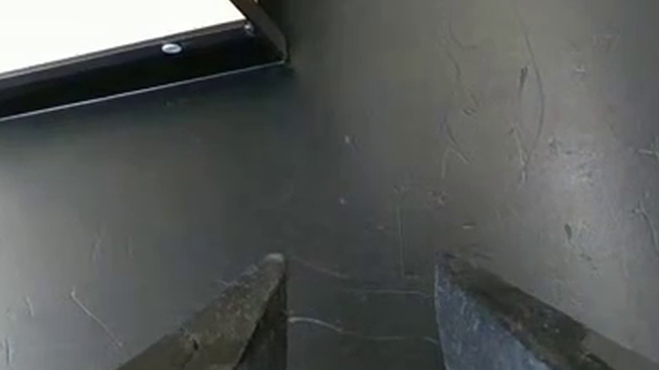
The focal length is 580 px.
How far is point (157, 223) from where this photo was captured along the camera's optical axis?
25.1 cm

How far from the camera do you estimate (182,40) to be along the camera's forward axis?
0.699ft

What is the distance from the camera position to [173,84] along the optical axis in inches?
10.15

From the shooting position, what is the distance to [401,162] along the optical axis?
232 millimetres

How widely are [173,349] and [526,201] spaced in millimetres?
178

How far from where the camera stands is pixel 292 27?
25.0 cm

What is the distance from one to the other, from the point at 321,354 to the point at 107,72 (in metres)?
0.152

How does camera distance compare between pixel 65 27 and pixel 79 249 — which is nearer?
pixel 65 27

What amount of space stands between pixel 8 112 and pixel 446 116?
0.680 ft

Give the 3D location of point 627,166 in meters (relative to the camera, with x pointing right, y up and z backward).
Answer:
(0.110, 0.007, -0.215)

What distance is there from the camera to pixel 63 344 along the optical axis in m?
0.253

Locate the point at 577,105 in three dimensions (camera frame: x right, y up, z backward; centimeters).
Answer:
(9.4, 3.0, -22.1)

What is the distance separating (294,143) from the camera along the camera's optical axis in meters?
0.242

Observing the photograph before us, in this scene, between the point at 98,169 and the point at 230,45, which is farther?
the point at 98,169

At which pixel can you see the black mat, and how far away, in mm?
[538, 64], 226 mm

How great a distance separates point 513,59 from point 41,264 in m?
0.224

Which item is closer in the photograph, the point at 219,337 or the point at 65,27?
the point at 219,337

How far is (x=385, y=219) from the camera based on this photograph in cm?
23.1
